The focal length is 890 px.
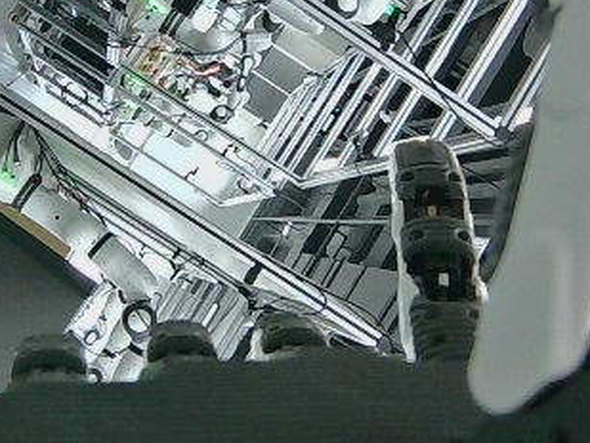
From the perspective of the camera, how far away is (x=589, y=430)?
2.94 inches

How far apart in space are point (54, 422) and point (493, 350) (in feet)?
0.140

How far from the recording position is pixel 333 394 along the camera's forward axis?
0.096m

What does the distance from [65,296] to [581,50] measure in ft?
1.373

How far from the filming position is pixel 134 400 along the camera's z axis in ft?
0.303

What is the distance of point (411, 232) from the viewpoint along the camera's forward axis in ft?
0.661

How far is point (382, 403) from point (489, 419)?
15 millimetres

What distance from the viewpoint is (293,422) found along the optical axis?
0.297 feet

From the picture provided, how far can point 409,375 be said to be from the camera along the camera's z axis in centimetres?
10.1

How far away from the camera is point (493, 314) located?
0.277 feet

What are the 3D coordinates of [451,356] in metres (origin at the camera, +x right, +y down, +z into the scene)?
(0.030, 0.026, 0.176)

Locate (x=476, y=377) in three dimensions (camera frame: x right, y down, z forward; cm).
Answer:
(1.7, 1.4, 8.5)

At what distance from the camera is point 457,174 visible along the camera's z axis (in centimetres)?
21.3

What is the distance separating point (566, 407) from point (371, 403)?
0.076ft

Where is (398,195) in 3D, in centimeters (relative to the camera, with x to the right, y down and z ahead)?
(2.4, -0.6, 21.1)

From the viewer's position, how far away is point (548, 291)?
7.9cm
